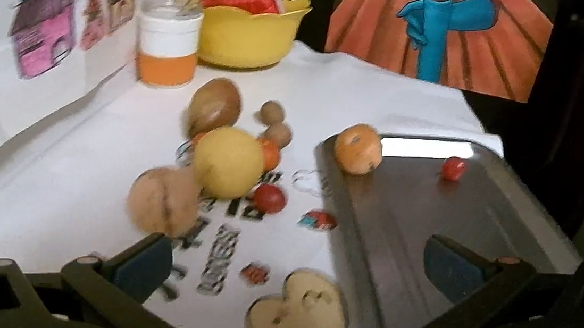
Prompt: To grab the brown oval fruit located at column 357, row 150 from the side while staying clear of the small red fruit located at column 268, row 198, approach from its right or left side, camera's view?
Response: Right.

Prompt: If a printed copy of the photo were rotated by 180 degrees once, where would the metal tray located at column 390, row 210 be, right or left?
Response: Left.

